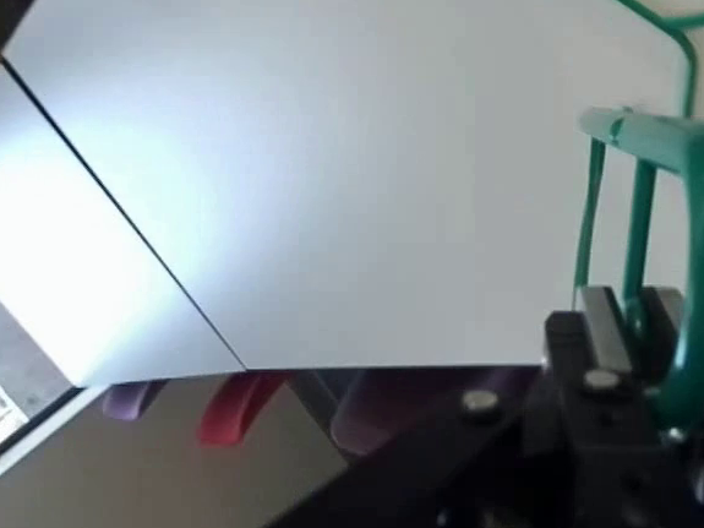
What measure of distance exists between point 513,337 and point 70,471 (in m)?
2.807

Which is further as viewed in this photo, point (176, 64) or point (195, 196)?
point (195, 196)

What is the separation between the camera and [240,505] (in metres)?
3.716

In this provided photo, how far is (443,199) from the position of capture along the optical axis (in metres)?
0.961

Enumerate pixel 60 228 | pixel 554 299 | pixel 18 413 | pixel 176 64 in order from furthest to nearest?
1. pixel 18 413
2. pixel 60 228
3. pixel 176 64
4. pixel 554 299

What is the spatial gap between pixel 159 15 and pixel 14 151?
2.933 feet

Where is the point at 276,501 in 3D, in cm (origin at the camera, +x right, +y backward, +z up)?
(-31.8, -379.6, -104.4)

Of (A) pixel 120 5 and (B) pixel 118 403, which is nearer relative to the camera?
(A) pixel 120 5

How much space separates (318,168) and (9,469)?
8.842 ft

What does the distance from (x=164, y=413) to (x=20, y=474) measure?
56.0 cm

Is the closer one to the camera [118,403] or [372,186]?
[372,186]

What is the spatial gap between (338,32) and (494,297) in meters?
0.360

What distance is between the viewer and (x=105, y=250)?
1.896 meters

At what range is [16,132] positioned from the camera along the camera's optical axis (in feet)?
5.932

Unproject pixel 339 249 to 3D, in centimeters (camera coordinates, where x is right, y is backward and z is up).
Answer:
(-1.4, -120.0, 2.1)

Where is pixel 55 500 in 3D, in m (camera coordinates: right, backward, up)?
(-1.107, -3.398, -0.897)

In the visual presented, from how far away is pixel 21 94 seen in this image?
5.442 feet

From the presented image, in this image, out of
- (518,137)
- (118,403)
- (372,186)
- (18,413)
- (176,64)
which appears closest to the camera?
(518,137)

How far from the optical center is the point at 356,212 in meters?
1.107

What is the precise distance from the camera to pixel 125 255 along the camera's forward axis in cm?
182.2

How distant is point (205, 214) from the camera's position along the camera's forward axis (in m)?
1.435

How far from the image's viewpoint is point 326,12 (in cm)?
90.2

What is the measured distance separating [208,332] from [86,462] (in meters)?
1.938
